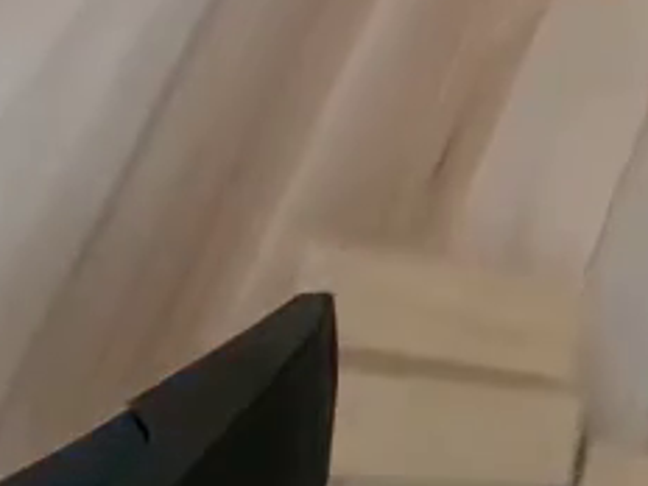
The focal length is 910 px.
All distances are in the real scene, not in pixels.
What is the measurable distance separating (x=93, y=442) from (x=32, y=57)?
132 millimetres

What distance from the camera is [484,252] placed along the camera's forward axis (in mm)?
229

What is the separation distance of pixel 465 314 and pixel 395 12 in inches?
2.94

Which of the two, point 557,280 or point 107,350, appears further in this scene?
point 557,280

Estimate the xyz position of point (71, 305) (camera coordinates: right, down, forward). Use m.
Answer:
(-0.050, 0.012, 0.192)

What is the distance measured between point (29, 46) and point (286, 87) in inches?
2.12

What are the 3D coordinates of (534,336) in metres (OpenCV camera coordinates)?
(0.052, 0.023, 0.220)

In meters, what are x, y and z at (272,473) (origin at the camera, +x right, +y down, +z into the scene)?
(-0.004, 0.020, 0.083)

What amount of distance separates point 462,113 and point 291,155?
47 millimetres

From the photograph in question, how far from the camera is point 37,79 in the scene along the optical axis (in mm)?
188

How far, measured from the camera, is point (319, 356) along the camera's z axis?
96 mm

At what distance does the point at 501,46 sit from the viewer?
229 millimetres

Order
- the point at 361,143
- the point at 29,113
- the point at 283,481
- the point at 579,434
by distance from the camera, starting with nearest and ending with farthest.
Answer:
the point at 283,481
the point at 29,113
the point at 361,143
the point at 579,434

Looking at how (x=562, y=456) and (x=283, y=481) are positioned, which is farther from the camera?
(x=562, y=456)

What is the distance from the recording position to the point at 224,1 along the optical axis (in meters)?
0.202

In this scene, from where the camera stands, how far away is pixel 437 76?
0.222m

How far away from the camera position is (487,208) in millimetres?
229

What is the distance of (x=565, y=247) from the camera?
0.781 ft

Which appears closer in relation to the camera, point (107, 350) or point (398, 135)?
point (107, 350)

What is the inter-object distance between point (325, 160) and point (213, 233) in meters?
0.031

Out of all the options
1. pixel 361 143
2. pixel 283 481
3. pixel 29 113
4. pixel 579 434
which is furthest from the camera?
pixel 579 434

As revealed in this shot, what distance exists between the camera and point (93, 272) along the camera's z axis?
194 mm

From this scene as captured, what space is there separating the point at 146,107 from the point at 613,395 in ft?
0.476
